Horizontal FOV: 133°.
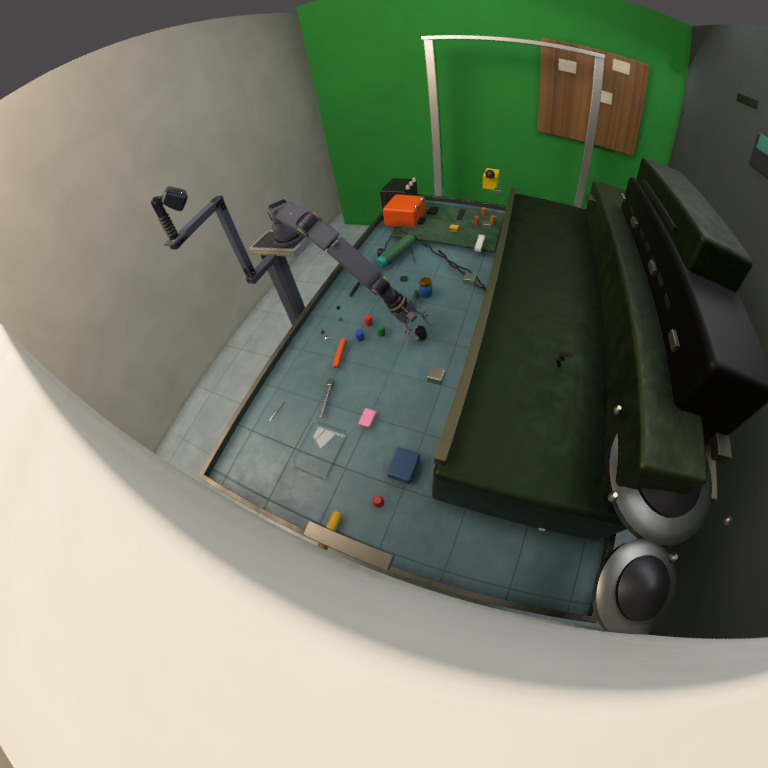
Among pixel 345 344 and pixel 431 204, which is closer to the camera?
pixel 345 344

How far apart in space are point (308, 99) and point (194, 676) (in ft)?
11.41

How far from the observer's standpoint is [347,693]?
60mm

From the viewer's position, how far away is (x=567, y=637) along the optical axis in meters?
0.21

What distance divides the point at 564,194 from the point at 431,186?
1131mm

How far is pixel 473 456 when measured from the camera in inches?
27.14

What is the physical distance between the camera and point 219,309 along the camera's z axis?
2.21m

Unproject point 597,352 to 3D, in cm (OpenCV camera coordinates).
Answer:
(60.0, -8.8, 79.6)

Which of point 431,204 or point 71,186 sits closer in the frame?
point 71,186

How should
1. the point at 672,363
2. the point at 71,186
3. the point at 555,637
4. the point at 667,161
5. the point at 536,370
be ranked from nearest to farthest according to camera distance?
the point at 555,637
the point at 672,363
the point at 536,370
the point at 71,186
the point at 667,161

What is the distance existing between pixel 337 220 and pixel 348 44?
189.6 centimetres

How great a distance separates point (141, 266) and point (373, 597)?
2.10m

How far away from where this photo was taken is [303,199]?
270.4 cm

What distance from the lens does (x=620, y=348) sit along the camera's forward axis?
672 mm

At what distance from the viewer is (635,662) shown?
91mm

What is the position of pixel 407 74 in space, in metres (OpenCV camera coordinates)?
(0.175, -2.305, 1.703)

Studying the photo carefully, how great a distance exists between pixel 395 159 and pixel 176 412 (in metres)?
2.67

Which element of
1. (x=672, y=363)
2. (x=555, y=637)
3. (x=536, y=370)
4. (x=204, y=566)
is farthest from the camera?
(x=536, y=370)

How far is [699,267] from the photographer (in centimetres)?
47.8

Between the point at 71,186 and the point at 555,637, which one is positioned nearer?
the point at 555,637

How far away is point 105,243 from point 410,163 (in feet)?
7.72

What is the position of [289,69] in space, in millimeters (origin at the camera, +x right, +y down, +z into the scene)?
(-794, -2644, 1812)

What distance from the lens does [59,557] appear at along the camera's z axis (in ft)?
0.27
